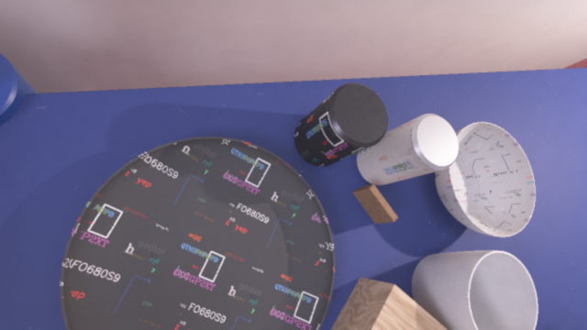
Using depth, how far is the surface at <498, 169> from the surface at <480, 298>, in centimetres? 20.6 cm
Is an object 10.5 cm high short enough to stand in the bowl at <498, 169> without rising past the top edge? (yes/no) no
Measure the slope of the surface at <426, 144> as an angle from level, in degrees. 0°
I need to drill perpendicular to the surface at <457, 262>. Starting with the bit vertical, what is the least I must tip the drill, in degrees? 87°
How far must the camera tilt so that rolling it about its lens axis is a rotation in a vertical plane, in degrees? 66°
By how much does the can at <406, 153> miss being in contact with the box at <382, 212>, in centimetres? 1.8 cm
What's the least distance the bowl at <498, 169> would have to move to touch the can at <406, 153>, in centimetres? 4.1 cm
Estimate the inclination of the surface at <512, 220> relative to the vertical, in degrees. 20°
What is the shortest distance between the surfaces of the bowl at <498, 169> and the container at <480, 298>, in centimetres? 2.9 cm
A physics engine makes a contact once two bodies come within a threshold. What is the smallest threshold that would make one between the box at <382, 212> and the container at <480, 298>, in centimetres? 8.2 cm
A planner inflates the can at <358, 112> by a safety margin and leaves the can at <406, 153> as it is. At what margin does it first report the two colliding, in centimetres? 2.4 cm
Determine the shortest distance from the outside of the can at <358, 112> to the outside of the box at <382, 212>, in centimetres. 4.8 cm
